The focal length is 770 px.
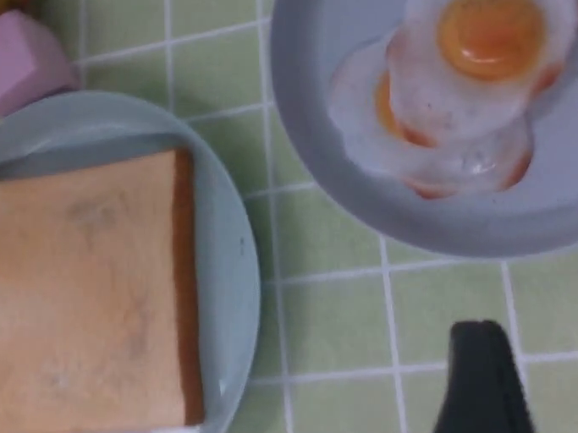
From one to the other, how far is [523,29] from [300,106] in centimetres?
9.8

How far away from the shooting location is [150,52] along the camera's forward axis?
37.8cm

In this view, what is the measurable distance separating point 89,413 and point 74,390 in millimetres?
11

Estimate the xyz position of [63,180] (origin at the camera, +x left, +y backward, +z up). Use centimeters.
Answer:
(9.9, -34.6, 1.6)

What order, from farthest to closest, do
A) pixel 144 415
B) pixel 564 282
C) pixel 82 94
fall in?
pixel 82 94
pixel 144 415
pixel 564 282

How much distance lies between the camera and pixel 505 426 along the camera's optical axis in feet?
0.279

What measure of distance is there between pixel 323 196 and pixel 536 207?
90 millimetres

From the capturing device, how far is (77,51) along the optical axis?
396 mm

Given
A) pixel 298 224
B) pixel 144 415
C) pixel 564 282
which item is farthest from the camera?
pixel 298 224

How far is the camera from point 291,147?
0.318 metres

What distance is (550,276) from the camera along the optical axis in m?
0.287

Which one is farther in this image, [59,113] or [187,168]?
[59,113]

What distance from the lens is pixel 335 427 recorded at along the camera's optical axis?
31.2 cm

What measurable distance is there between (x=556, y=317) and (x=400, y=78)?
110 millimetres

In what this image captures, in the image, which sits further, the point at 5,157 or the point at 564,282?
the point at 5,157

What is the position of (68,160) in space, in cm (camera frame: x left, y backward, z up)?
(10.5, -37.8, 2.7)

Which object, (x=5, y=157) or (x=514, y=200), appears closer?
(x=514, y=200)

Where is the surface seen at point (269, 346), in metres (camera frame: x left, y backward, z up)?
(0.008, -0.329, -0.055)

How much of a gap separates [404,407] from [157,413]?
0.097m

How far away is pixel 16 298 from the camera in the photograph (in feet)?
1.094

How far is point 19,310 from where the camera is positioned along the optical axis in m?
0.332

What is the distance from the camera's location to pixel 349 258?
32.1cm
